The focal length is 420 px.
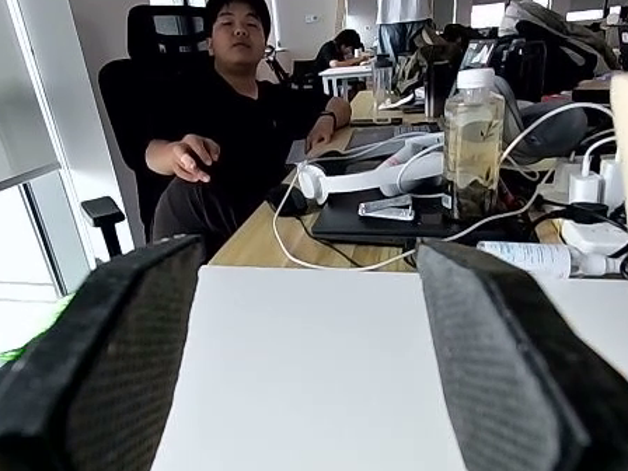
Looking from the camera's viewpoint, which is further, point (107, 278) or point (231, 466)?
point (231, 466)

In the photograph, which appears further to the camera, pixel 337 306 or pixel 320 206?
pixel 320 206

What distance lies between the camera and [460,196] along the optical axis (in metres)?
0.562

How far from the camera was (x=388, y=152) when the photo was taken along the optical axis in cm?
73.5

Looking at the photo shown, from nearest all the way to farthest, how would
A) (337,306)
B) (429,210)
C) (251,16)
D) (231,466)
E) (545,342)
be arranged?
(545,342) < (231,466) < (337,306) < (429,210) < (251,16)

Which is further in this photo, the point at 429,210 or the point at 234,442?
the point at 429,210

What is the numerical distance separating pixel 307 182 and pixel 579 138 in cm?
40.8

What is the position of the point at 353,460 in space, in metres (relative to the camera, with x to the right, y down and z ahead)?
(0.027, 0.149, 0.282)

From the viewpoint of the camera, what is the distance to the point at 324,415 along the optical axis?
31.8 cm

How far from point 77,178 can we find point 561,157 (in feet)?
5.099

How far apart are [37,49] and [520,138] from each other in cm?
150.0

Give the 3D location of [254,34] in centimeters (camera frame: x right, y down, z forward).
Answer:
(-17.0, -57.6, 122.0)

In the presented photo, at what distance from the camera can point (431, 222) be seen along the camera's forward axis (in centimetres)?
58.8

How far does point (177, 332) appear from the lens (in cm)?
8.4

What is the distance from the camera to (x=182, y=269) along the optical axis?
8.7 cm

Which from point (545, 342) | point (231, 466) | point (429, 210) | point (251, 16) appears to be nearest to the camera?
point (545, 342)

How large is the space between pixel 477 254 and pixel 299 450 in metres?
0.257

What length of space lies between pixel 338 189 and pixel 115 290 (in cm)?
62.5

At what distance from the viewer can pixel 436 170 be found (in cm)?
63.9

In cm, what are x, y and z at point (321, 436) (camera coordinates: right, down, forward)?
(0.5, 14.4, 30.2)

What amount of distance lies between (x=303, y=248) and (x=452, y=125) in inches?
10.07

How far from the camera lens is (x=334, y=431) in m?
0.305

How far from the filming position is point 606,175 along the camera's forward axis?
54.3cm
